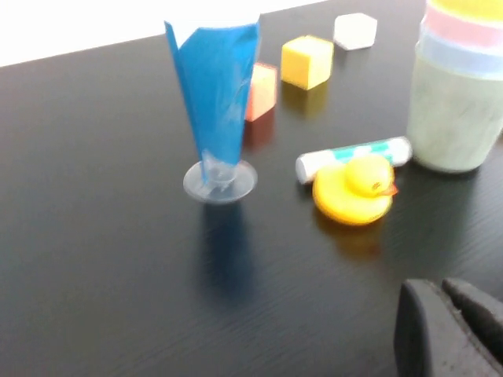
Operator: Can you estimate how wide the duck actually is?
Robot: About 5.2 cm.
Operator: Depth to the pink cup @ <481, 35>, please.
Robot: About 27.3 cm.
